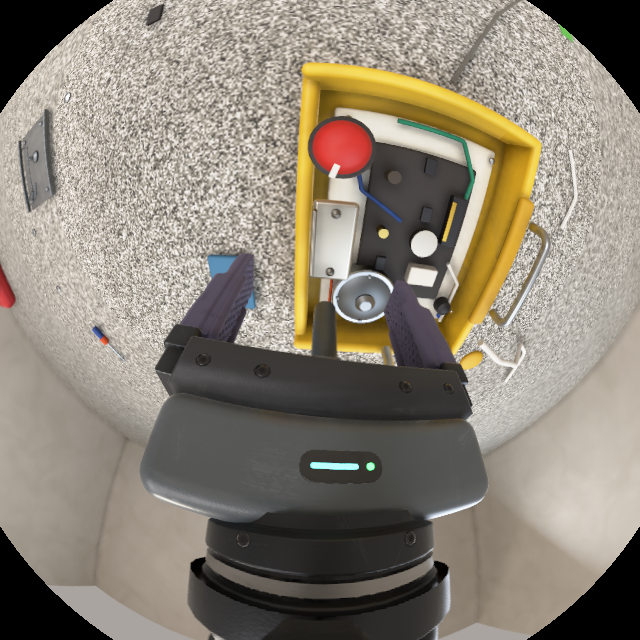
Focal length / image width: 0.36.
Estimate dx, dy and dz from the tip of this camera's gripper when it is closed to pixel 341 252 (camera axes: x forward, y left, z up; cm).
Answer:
(13.2, -2.5, 6.2)

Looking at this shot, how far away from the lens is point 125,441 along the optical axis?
1985mm

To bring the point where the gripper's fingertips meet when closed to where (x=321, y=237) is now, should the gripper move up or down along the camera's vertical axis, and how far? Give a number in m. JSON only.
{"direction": "up", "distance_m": 0.078}

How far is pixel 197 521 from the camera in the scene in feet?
5.003

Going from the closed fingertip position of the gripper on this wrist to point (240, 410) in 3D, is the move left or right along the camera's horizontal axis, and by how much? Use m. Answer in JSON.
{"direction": "left", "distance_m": 0.022}

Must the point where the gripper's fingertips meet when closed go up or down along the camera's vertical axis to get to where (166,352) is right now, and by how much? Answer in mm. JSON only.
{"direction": "down", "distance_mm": 36}

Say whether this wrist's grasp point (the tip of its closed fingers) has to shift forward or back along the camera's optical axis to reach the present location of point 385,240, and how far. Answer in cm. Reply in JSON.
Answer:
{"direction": "forward", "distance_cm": 20.4}

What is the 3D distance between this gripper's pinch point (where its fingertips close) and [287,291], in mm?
352

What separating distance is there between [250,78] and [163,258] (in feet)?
1.372

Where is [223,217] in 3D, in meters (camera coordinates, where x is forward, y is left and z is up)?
(0.381, 0.184, 0.196)

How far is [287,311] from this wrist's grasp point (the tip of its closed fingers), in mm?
388

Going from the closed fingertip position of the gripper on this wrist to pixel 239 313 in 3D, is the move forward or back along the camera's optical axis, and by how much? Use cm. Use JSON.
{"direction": "back", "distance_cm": 2.8}

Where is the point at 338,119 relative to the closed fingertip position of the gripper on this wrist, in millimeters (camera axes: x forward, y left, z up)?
(25, -17, 187)

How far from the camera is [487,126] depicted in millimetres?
185

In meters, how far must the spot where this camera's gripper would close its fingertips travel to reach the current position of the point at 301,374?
0.097

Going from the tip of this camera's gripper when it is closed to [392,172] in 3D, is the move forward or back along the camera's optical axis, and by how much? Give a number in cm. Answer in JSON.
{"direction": "forward", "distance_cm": 10.8}

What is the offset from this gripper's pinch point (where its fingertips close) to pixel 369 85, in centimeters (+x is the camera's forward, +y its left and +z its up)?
(2.2, -5.9, 26.8)

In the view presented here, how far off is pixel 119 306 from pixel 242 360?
77.4cm

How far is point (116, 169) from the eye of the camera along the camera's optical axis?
277 millimetres

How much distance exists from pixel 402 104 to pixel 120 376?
4.720 ft
